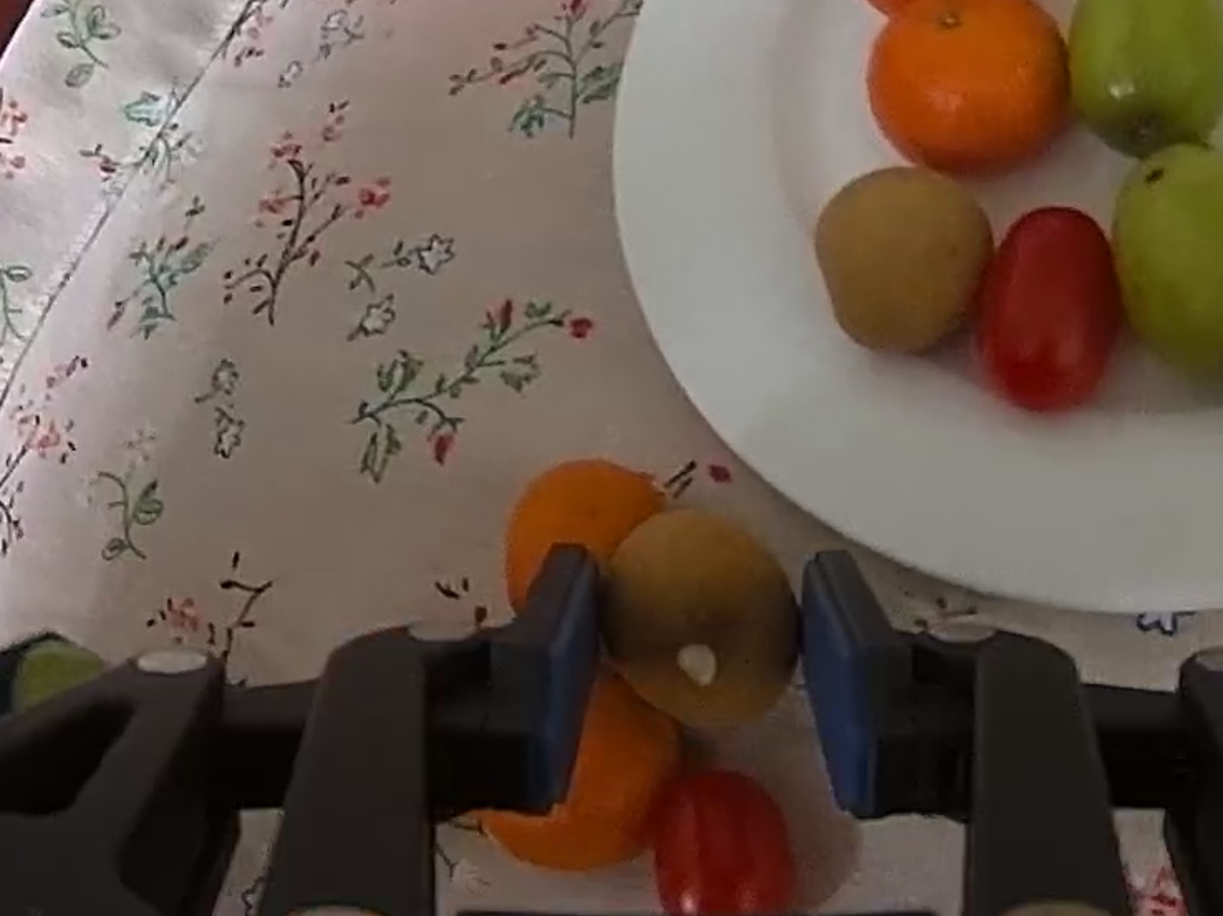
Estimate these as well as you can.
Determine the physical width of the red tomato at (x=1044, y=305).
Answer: 0.8 in
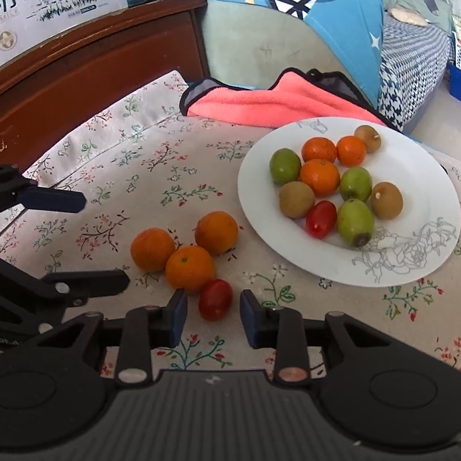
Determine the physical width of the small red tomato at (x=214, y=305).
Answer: 0.8 in
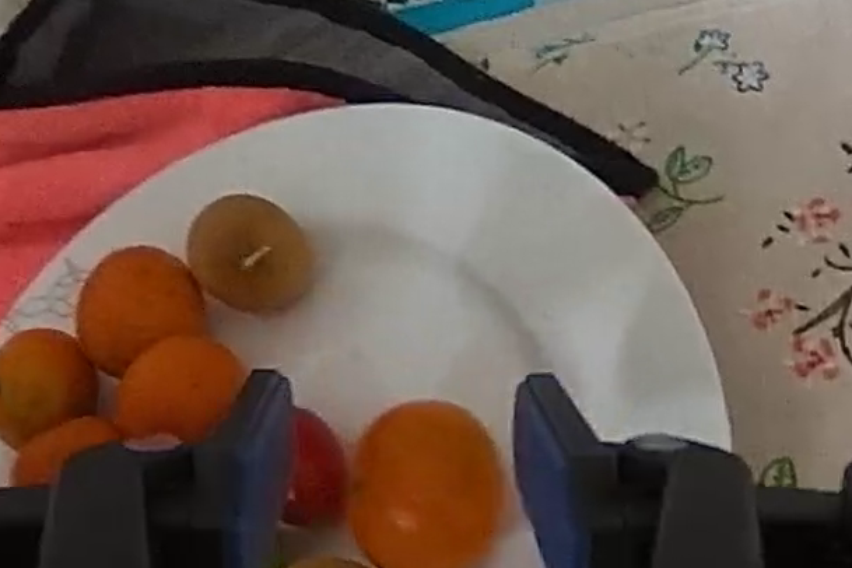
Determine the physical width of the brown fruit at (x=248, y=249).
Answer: 1.2 in
